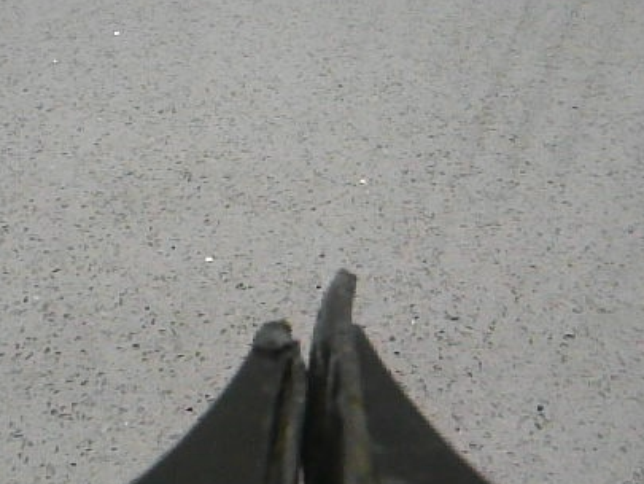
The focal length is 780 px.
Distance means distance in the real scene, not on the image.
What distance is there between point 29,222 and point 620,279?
0.885ft

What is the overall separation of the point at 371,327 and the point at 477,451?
0.07 m

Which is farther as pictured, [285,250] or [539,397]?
[285,250]

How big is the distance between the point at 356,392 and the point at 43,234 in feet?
0.94

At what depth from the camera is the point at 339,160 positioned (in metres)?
0.41

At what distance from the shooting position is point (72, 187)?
0.38 metres

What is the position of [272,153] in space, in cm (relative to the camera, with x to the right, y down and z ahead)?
(-2.6, -4.7, 41.1)

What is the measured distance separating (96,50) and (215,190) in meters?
0.16

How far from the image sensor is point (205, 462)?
3.14 inches

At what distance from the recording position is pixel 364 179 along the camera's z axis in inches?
15.71

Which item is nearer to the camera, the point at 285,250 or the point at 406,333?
the point at 406,333

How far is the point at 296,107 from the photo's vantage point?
448 millimetres

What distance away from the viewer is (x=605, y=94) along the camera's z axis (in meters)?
0.48

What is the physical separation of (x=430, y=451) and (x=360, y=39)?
46.3cm

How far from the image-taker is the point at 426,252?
1.180 feet

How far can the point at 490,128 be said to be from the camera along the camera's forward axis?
44.3 centimetres

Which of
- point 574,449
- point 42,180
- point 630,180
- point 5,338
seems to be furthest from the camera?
point 630,180

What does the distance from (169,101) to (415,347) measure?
218 millimetres

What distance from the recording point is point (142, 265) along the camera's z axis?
1.123ft

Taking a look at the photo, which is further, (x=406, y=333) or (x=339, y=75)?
(x=339, y=75)

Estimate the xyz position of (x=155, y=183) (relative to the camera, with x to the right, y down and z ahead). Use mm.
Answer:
(-83, -29, 385)

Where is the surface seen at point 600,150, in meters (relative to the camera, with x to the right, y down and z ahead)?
(0.154, -0.051, 0.432)

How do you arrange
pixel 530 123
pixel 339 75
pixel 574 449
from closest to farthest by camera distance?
pixel 574 449, pixel 530 123, pixel 339 75
